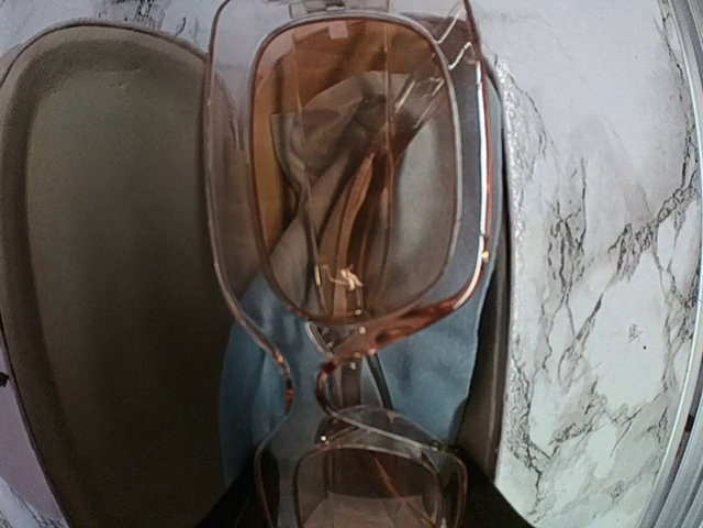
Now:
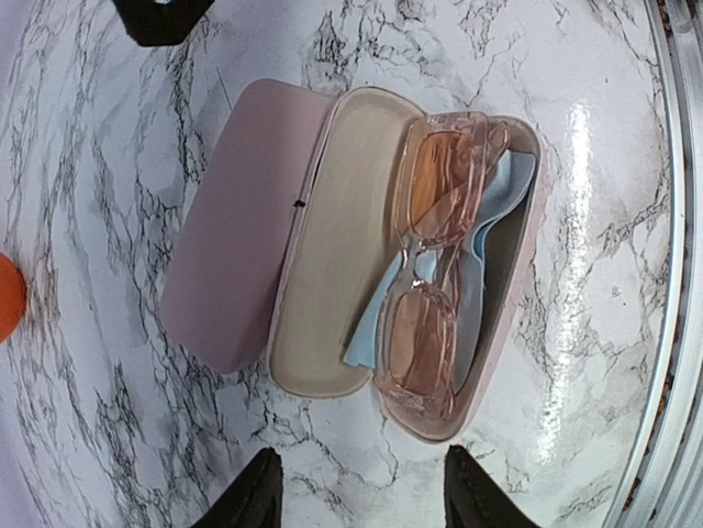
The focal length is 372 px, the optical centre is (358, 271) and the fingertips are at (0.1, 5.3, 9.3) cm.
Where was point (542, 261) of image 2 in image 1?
[522, 304]
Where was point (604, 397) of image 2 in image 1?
[612, 473]
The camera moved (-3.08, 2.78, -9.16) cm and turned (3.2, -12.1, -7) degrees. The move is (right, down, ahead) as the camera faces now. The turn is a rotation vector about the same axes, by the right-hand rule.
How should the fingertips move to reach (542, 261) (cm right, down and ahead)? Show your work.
Match in image 1: (522, 304)
Lens distortion: noticeable, but triangulation still works here
Corrected for the turn = (522, 304) rotated by (-3.2, 12.1, 7) degrees = (621, 359)
Parallax in y = 359 − 261 = 98 px
Pixels from centre = 359 − 271 = 88 px
Depth = (focal length × move down − pixels from centre × move ahead) / parallax = (372 × 2.78 − 88 × (-9.16)) / 98 = (1034.16 − (-806.08)) / 98 = 1840.24 / 98 = 18.8 cm
Right of the camera ≈ 10.1 cm
Down from the camera ≈ -0.6 cm
From the fingertips = (right, down, depth) − fingertips = (10.1, -0.6, 18.8) − (0.1, 5.3, 9.3) = (10.0, -5.9, 9.5) cm
Between the fingers? no
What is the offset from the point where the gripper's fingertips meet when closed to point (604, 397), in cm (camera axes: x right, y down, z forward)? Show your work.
Match in image 1: (612, 473)
Lens distortion: too large to triangulate
Depth by eye ≈ 17.5 cm
Right of the camera ≈ 14.3 cm
Down from the camera ≈ 7.3 cm
From the fingertips = (right, down, depth) − fingertips = (14.3, 7.3, 17.5) − (0.1, 5.3, 9.3) = (14.2, 2.0, 8.2) cm
Between the fingers? no
